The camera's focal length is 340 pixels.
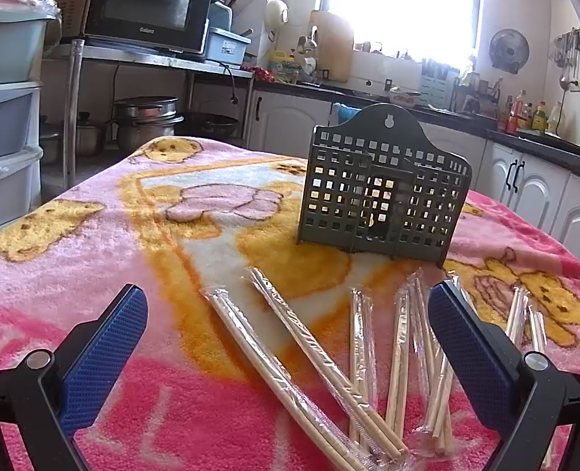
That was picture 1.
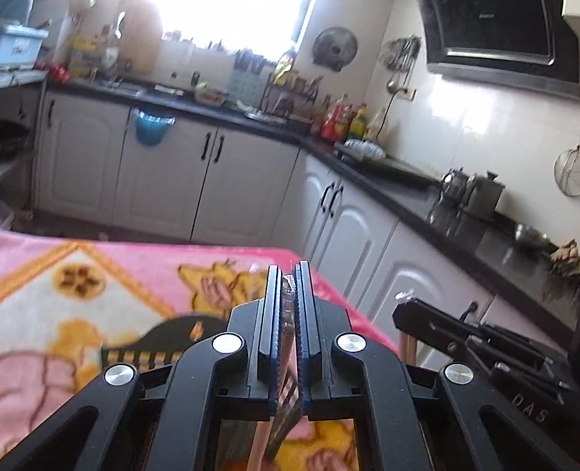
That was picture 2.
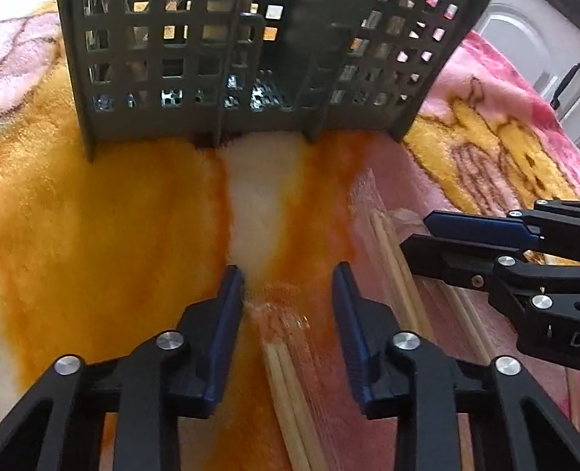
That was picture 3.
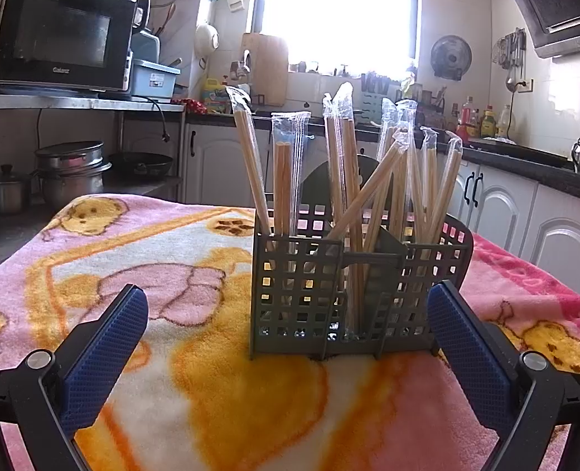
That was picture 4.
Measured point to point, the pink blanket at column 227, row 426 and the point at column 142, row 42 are 169.5 cm apart.
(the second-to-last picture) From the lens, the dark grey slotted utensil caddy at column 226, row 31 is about 10.5 cm away.
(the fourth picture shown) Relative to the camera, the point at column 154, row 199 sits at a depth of 64.0 cm.
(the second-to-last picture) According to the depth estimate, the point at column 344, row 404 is 11.0 cm from the camera.
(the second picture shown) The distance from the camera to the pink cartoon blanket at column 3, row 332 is 31.2 cm.
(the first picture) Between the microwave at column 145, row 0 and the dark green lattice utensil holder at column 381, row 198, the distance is 81.9 cm.
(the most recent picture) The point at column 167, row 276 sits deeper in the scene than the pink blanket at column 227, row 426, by 18.2 cm.
